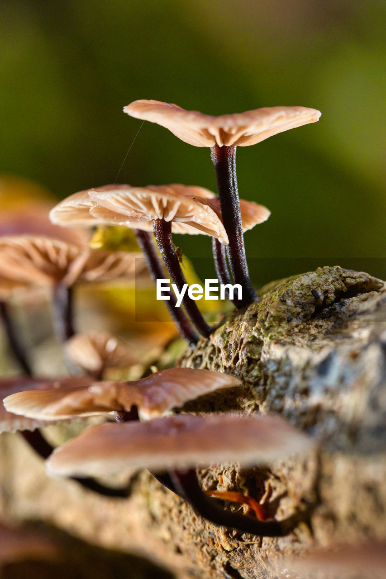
Comparing the mushroom stem seen at (232,219) with the small mushroom seen at (185,456), the nearer to the camera is the small mushroom.
Comparing point (173,393) with point (118,490), the nearer to the camera is point (173,393).
From the lens, point (299,329) is about 7.2 centimetres away.
Point (118,490) lies at a distance from the mushroom stem seen at (232,219) of about 5.5 centimetres.
